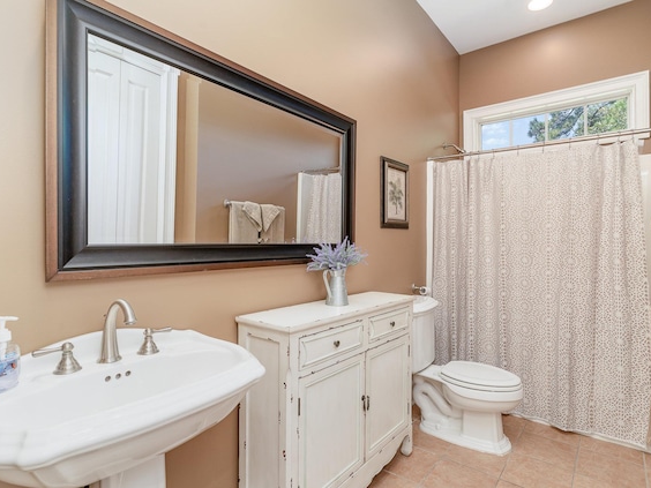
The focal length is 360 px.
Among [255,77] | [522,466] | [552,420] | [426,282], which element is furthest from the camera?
[426,282]

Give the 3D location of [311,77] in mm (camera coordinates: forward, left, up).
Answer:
(1866, 71, 853)

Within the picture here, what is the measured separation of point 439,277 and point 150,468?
2.34 m

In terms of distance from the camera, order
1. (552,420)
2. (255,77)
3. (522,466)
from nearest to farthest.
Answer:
1. (255,77)
2. (522,466)
3. (552,420)

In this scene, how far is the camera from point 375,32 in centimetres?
233

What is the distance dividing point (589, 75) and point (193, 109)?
3.15 m

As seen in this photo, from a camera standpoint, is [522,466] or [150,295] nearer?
[150,295]

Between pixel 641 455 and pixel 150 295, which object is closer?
pixel 150 295

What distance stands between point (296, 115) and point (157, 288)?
1033 mm

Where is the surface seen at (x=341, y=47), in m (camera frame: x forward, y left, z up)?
(2.05, -0.09, 1.11)

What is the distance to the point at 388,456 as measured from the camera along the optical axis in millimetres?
1848

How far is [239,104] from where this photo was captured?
1.53 m

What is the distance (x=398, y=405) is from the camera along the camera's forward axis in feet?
6.32

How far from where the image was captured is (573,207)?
2.31 m

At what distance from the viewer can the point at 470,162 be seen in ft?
9.07

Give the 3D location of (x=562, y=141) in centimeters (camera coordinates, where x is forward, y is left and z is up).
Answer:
(241, -162, 70)

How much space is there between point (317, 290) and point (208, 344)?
2.67 feet

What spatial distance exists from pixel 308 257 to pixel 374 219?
0.68m

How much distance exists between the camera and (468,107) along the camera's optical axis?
11.4 ft

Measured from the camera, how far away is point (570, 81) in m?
2.94

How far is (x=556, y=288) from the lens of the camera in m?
2.36

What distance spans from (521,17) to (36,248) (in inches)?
141

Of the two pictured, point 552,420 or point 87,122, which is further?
point 552,420
